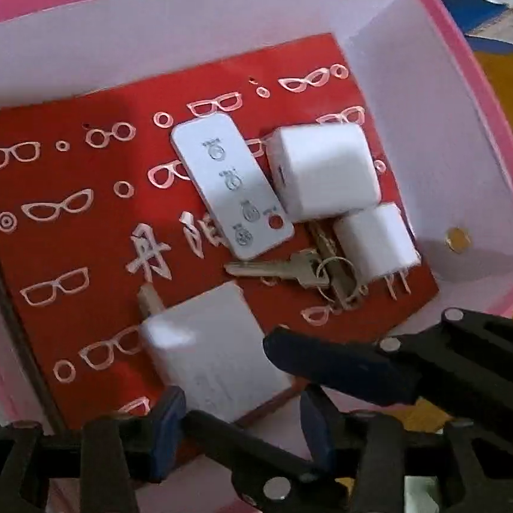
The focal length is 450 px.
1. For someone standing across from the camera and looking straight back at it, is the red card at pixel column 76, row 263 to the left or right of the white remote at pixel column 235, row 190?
right
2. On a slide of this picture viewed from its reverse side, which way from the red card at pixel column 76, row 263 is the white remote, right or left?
left
